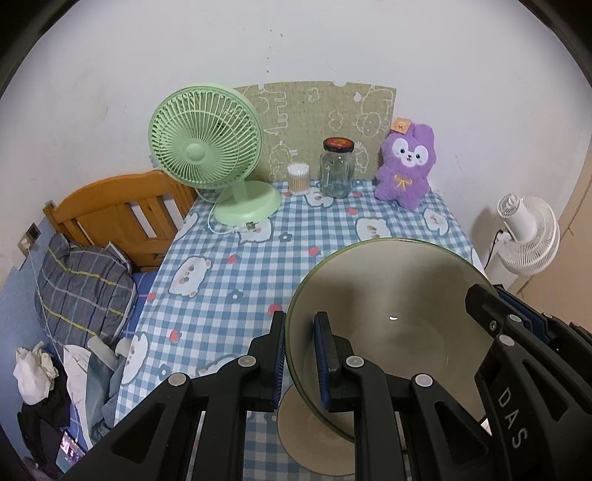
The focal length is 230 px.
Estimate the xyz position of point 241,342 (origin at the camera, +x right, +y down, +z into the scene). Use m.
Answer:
(-0.088, 0.130, 0.326)

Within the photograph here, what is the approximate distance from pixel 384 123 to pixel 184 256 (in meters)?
0.574

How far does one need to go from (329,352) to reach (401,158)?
0.513 m

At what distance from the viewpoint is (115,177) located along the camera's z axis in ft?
1.777

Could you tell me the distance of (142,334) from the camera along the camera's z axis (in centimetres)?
32.3

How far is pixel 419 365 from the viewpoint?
0.431 ft

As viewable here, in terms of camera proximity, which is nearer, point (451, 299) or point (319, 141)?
point (451, 299)

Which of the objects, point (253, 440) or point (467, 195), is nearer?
point (253, 440)

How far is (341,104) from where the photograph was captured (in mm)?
446

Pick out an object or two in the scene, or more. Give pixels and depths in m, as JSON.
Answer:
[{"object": "large olive-beige ceramic bowl", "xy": [389, 318], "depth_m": 0.152}, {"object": "blue-checked bench", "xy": [259, 266], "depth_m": 0.424}]

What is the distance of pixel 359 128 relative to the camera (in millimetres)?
492

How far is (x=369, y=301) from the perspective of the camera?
151mm

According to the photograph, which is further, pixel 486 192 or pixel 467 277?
pixel 486 192

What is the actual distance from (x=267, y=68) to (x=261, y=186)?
31.0 centimetres

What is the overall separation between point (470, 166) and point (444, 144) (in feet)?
0.453

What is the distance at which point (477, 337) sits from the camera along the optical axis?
0.330 ft

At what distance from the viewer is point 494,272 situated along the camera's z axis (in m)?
0.937

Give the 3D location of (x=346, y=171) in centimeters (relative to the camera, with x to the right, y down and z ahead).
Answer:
(11.2, -20.2, 49.6)
